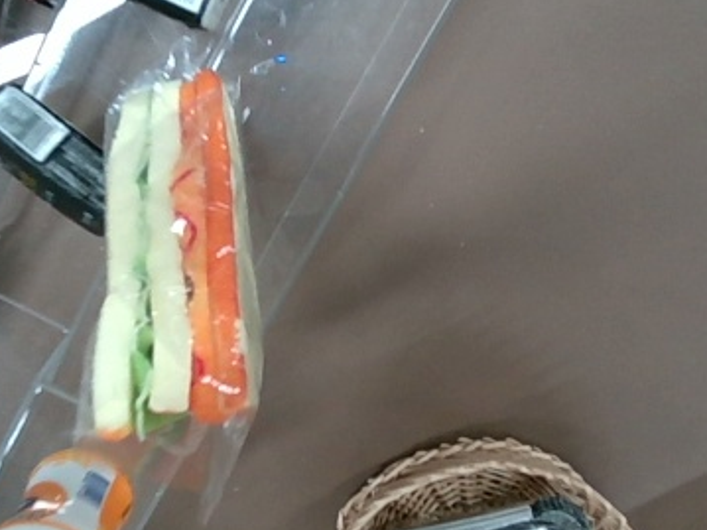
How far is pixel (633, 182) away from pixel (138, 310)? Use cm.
34.8 centimetres
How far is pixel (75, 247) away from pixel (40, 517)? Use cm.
22.0 centimetres
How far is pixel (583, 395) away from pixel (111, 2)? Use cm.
39.5 centimetres
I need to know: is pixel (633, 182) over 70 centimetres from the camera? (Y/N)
N
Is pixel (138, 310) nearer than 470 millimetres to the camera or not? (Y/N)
Y
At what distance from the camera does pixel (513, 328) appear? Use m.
0.513 metres
